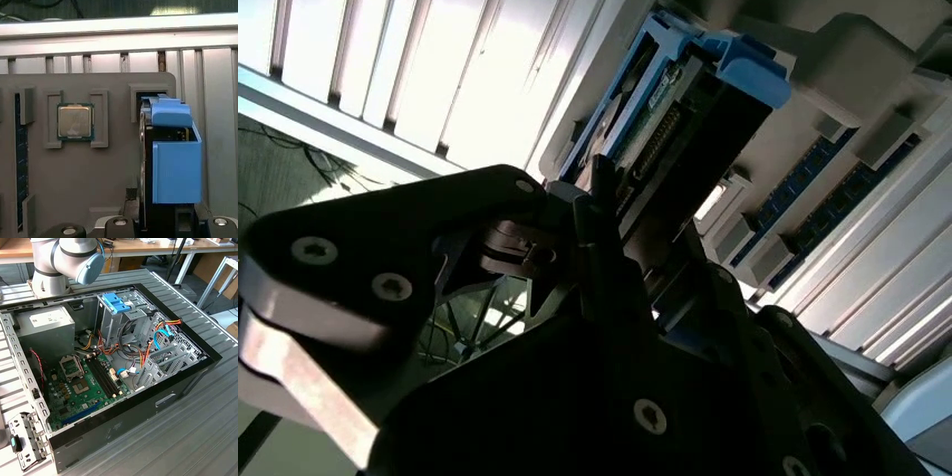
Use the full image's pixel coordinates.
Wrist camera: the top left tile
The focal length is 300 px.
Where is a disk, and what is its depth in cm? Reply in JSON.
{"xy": [172, 156], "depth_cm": 11.0}
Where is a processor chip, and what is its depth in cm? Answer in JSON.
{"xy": [75, 122], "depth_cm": 29.8}
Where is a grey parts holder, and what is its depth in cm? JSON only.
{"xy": [112, 179], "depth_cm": 31.2}
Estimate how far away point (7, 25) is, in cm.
31.4
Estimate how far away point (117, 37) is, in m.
0.320
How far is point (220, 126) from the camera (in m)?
0.325
